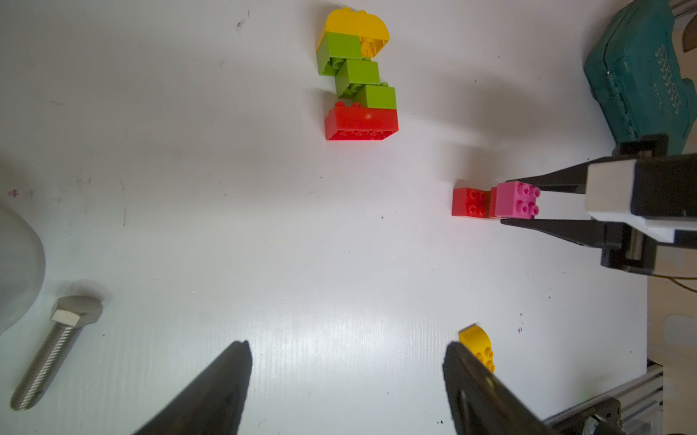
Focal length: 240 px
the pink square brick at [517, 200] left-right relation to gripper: right
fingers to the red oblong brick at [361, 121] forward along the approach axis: 0.17 m
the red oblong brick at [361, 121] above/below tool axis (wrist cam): up 0.06 m
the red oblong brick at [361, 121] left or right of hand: right
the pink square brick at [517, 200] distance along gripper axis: 0.17 m
